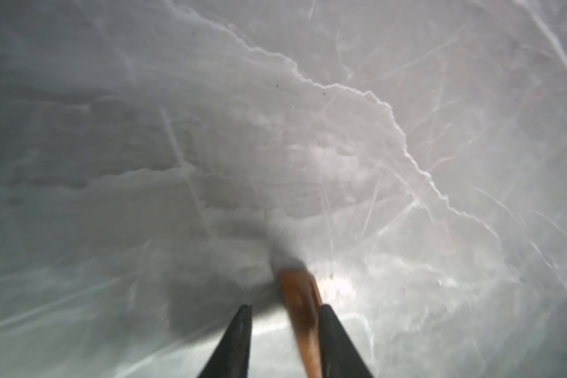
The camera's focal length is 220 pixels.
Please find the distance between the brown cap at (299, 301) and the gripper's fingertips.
Distance is 10 mm.
